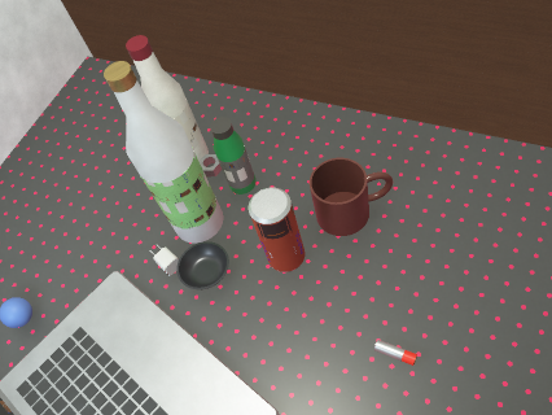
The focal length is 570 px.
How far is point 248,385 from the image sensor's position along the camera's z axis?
0.690 m

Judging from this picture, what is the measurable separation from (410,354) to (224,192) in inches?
14.68

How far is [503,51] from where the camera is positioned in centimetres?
218.1

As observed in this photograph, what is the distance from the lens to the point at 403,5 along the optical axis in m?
2.426

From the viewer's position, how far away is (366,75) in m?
2.237

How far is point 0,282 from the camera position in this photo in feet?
2.819

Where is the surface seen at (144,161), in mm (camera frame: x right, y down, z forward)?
(-157, -55, 682)

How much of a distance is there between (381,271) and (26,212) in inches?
22.83

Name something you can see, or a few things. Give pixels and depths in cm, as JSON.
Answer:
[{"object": "can", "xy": [277, 228], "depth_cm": 68.6}, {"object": "battery", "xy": [395, 352], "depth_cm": 67.8}, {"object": "bowl", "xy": [202, 265], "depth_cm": 80.7}, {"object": "bottle", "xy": [165, 160], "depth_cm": 68.3}]

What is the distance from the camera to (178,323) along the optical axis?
29.75 inches

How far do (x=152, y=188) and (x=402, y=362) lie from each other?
38.2 cm

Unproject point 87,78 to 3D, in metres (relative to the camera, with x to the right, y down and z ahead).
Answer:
(-0.358, -0.245, 1.089)

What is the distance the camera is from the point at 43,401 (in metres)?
0.725

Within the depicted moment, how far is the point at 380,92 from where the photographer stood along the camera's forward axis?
7.135 ft
